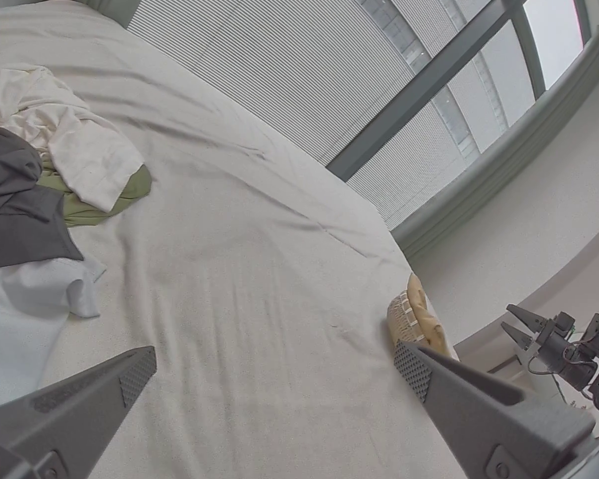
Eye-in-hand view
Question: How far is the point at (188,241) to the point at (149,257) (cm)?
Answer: 7.1cm

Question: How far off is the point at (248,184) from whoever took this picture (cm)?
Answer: 57.3cm

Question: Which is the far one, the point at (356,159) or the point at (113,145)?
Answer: the point at (356,159)

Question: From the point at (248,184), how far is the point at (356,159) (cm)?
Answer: 102.1cm

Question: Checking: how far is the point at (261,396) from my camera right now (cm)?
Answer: 28.2cm

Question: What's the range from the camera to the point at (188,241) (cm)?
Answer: 34.5cm

